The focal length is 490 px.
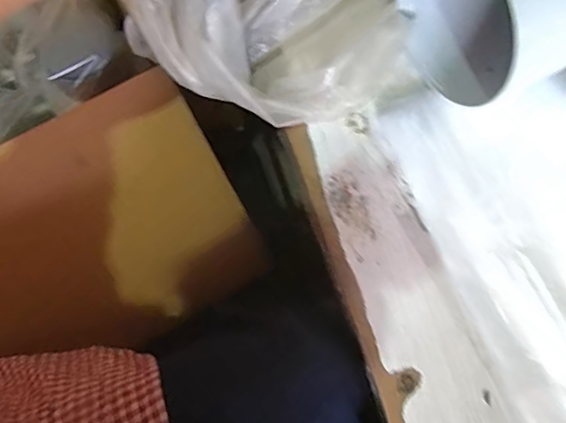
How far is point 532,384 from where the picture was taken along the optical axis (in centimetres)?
36.2

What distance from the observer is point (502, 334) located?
36.9 centimetres

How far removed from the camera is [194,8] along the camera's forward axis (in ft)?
1.13

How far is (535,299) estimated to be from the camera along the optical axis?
36.9cm

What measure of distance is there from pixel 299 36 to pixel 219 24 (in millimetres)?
86

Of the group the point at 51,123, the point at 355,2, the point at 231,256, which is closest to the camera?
the point at 355,2

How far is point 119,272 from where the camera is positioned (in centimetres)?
57.0

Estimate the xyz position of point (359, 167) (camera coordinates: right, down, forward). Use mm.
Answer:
(65, -37, 408)

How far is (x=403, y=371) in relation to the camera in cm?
36.7

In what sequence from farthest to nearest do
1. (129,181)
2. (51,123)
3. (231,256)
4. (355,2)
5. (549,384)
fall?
(231,256)
(129,181)
(51,123)
(355,2)
(549,384)

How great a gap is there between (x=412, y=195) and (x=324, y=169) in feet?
0.25

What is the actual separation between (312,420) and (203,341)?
12.1 centimetres

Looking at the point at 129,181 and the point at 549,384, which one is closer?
the point at 549,384

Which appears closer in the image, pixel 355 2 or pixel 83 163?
pixel 355 2

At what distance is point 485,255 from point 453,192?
2.27 inches

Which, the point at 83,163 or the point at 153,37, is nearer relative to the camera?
the point at 153,37

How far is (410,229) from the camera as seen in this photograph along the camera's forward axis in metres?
0.40

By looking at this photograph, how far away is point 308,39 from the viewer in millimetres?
422

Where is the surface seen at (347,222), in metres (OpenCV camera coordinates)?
(0.053, 0.008, 0.394)

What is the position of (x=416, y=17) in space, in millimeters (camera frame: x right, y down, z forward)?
(118, -171, 422)

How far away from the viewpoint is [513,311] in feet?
1.22

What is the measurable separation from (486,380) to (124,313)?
39.9 cm

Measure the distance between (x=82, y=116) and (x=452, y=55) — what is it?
361mm
